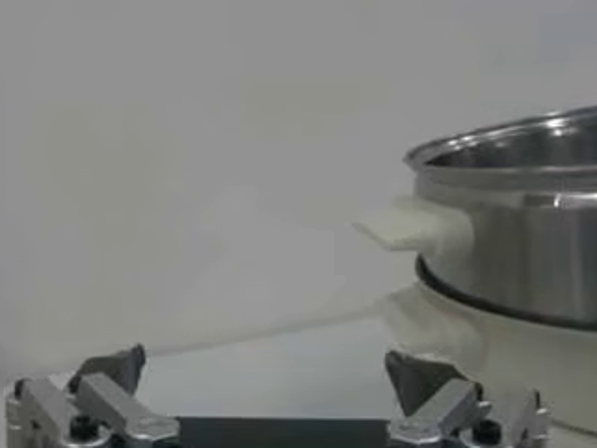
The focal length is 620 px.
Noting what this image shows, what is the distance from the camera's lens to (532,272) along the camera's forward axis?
0.988 ft

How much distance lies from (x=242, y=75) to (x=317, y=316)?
294 millimetres

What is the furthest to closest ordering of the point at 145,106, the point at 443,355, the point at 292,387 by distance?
the point at 145,106, the point at 292,387, the point at 443,355

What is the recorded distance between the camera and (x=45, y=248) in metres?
0.679

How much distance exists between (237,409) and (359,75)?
0.375 meters

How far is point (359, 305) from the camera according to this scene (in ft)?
2.437

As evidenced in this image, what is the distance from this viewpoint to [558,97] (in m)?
0.703

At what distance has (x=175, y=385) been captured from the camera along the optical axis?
637mm

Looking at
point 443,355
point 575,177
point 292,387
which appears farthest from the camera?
point 292,387

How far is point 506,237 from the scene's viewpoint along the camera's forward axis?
30.7cm

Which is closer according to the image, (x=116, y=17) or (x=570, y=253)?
(x=570, y=253)

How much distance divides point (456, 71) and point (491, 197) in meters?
0.419

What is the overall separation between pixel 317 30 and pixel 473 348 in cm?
43.3

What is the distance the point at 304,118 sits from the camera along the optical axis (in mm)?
683

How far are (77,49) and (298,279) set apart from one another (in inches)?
14.05

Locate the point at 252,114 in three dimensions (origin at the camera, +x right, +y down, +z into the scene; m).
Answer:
(-0.053, -0.121, 0.675)

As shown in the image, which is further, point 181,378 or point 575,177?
point 181,378

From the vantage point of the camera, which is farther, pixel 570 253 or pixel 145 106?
pixel 145 106

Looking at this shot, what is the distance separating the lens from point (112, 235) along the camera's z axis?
0.686 meters

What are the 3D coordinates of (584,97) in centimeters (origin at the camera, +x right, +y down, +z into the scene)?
(31.4, -14.0, 70.5)

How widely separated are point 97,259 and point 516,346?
1.652 ft

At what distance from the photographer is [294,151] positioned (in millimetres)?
690

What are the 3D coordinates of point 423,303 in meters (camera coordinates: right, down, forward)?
(0.073, 0.047, 0.373)
